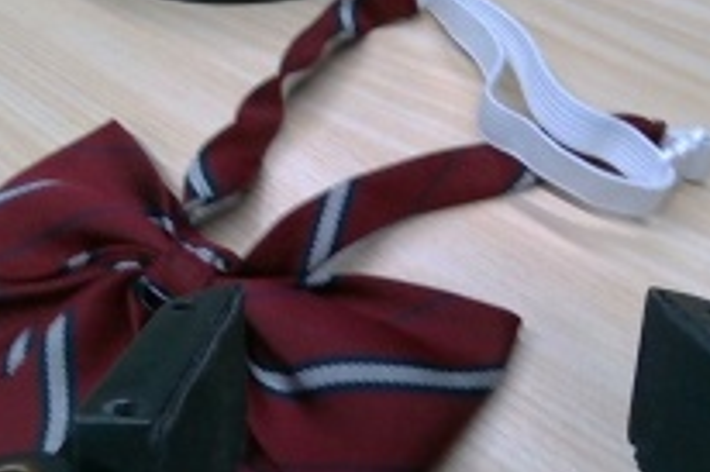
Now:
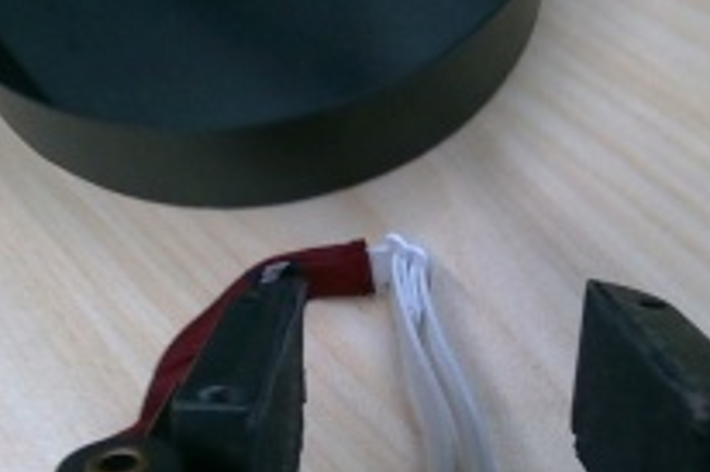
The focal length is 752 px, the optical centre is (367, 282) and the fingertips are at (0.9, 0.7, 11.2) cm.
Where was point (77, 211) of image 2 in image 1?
[197, 20]
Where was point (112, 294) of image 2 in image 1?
[235, 53]
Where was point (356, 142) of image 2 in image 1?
out of view
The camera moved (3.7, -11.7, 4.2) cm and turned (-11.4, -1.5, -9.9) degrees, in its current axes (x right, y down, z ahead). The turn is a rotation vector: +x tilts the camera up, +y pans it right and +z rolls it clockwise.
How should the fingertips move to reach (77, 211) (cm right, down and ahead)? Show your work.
Match in image 1: (197, 20)
Lens distortion: small
With the camera's turn undone = (197, 20) rotated by (11.4, 1.5, 9.9) degrees = (267, -188)
Shift in y = -188 - 211 = -399 px
Pixels from centre = -188 - 282 = -470 px
Depth = (focal length × move down - pixels from centre × move ahead) / shift = (752 × (-11.7) - (-470) × 4.2) / (-399) = (-8798.4 - (-1974)) / (-399) = -6824.4 / (-399) = 17.1 cm
Right of the camera = (x - centre x) × depth / focal length = (77 - 367) × 17.1 / 752 = -6.6 cm
Down from the camera = (y - centre y) × depth / focal length = (211 - 282) × 17.1 / 752 = -1.6 cm
From the fingertips = (right, down, depth) - fingertips = (-6.6, -1.6, 17.1) - (0.9, 0.7, 11.2) = (-7.5, -2.3, 5.9) cm
Between the fingers? no
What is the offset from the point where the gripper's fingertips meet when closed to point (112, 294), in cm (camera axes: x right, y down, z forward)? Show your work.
Match in image 1: (235, 53)
Lens distortion: small
With the camera's turn undone = (235, 53) rotated by (11.4, 1.5, 9.9) degrees = (303, -142)
Shift in y = -142 - 294 = -436 px
Pixels from centre = -142 - 282 = -424 px
Depth = (focal length × move down - pixels from centre × move ahead) / shift = (752 × (-11.7) - (-424) × 4.2) / (-436) = (-8798.4 - (-1780.8)) / (-436) = -7017.6 / (-436) = 16.1 cm
Right of the camera = (x - centre x) × depth / focal length = (112 - 367) × 16.1 / 752 = -5.5 cm
Down from the camera = (y - centre y) × depth / focal length = (294 - 282) × 16.1 / 752 = 0.3 cm
From the fingertips = (right, down, depth) - fingertips = (-5.5, 0.3, 16.1) - (0.9, 0.7, 11.2) = (-6.4, -0.4, 4.9) cm
Between the fingers? no
